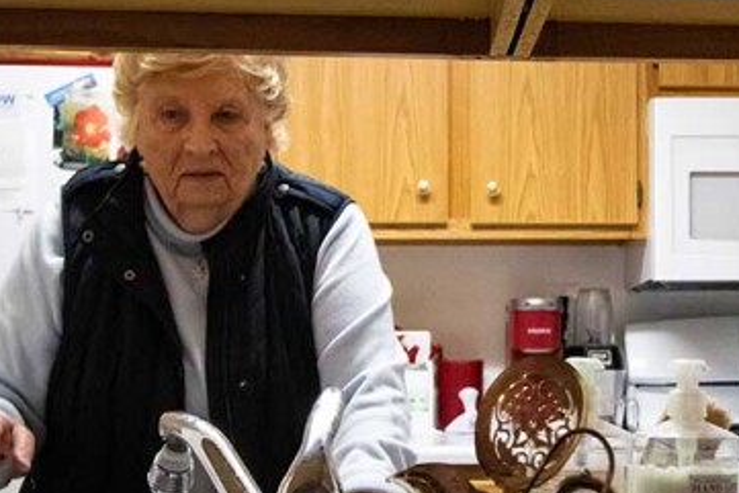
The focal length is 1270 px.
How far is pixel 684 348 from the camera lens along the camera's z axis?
11.4 ft

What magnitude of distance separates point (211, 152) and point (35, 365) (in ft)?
1.18

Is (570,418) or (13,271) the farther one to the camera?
(13,271)

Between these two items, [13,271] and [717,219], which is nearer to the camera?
[13,271]

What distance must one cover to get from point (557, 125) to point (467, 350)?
0.70 meters

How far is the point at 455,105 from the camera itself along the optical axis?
3311 millimetres

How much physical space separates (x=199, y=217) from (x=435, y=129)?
5.45 feet

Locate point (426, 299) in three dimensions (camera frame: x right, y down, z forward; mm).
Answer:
(164, 151, 3603)

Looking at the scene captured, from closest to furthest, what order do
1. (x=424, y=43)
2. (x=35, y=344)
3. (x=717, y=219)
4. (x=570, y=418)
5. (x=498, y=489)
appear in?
(x=498, y=489) < (x=570, y=418) < (x=424, y=43) < (x=35, y=344) < (x=717, y=219)

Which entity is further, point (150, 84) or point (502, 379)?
point (150, 84)

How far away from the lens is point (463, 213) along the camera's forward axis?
334 cm

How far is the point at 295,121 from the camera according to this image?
3319 millimetres

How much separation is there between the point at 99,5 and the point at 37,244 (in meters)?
0.71

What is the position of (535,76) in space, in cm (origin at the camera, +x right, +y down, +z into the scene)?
(43, -44, 332)

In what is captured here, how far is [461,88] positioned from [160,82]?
1.66m

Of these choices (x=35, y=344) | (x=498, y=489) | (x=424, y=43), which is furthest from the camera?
(x=35, y=344)

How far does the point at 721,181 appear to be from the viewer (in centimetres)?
319

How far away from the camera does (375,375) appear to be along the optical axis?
165 centimetres

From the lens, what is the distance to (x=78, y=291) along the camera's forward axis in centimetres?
169

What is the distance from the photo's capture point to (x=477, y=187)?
131 inches

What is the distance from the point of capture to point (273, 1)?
1050mm

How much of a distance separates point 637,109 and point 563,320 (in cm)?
62

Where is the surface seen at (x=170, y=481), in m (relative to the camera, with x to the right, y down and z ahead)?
(-0.17, 0.20, 1.12)
